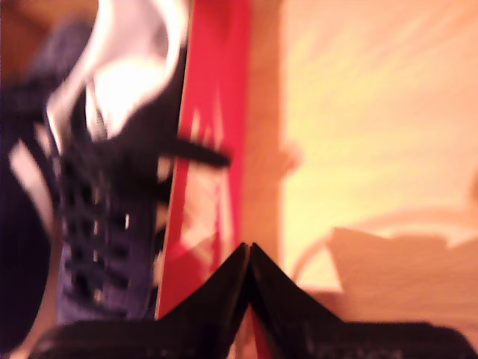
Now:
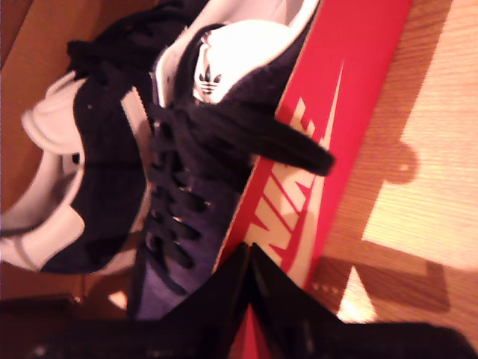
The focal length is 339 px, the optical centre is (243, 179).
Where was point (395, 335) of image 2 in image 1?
on the gripper
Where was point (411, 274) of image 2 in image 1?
hidden
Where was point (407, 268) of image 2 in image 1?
hidden
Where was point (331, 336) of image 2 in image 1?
on the gripper
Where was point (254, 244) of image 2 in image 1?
on the gripper
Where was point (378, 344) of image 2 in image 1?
on the gripper
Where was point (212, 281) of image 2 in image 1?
on the gripper
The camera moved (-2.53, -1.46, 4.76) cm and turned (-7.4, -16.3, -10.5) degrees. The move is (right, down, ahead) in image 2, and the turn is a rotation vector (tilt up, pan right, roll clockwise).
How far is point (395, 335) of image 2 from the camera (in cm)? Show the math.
Same point in image 1: it moves with the camera, so can't triangulate
Depth ≈ 5.4 cm
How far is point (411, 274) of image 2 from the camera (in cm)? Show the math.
Same point in image 1: hidden, so can't triangulate
Depth ≈ 16.6 cm
